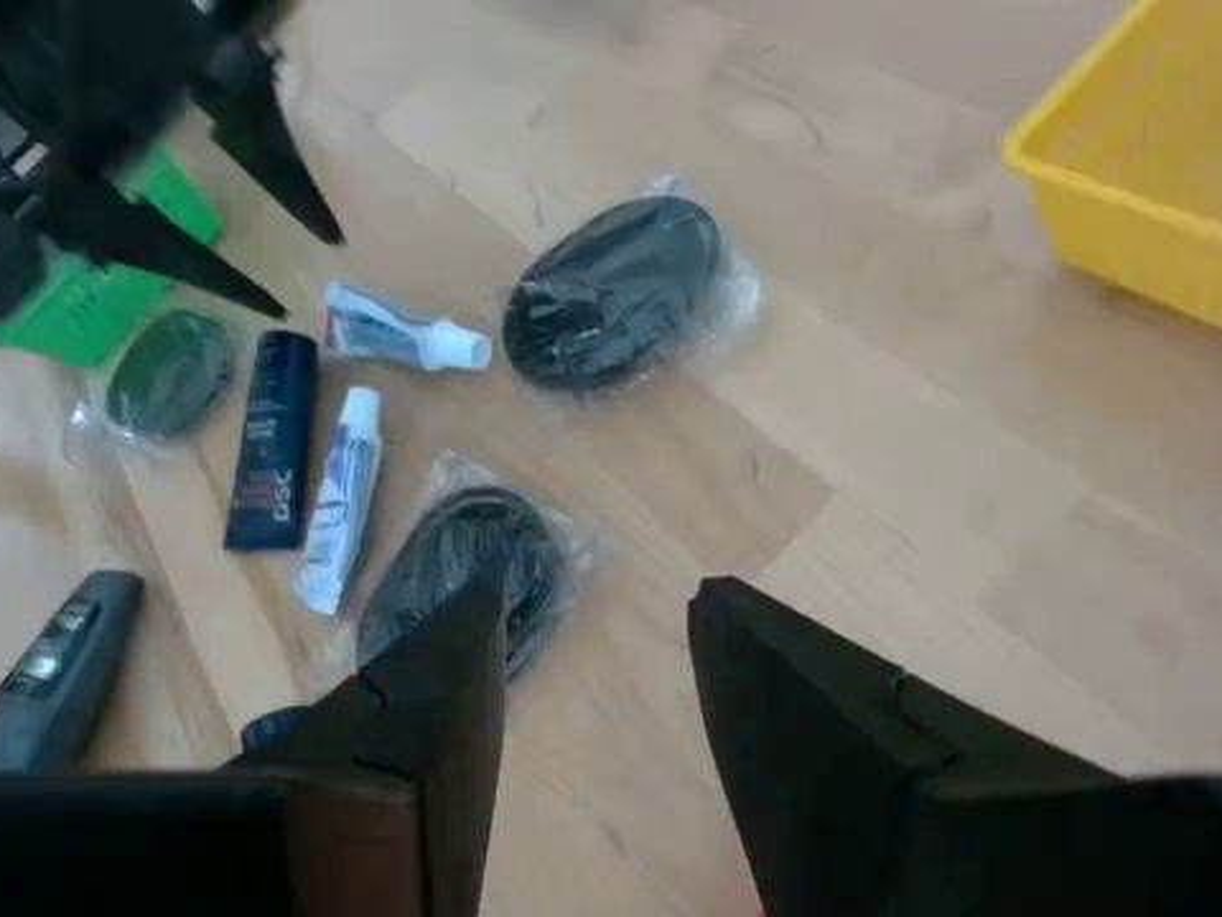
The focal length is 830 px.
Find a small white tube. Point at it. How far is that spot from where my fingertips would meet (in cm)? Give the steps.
Where the fingertips would meet: at (598, 608), depth: about 10.9 cm
Small white tube: at (339, 518), depth: about 33.9 cm
Forward = object depth - fingertip depth = 33.9 - 10.9 = 23.0 cm
Right of the fingertips: about -8.4 cm
Down from the fingertips: about 0.2 cm
Distance = sqrt(forward^2 + right^2 + down^2) = sqrt(23.0^2 + (-8.4)^2 + 0.2^2) = 24.5 cm
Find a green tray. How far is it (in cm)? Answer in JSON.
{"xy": [80, 317], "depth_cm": 48.4}
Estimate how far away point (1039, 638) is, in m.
0.223
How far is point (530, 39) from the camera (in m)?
0.440
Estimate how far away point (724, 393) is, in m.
0.300
